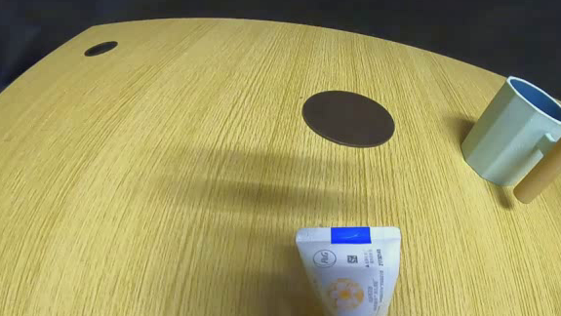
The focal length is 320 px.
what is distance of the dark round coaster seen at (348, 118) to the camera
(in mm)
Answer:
316 mm
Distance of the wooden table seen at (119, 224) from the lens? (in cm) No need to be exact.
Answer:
21 cm
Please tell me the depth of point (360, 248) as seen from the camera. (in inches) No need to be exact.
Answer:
5 in
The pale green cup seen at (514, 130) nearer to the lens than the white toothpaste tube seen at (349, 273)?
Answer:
no
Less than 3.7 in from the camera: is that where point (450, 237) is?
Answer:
no
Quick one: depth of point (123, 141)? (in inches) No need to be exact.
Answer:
11 in
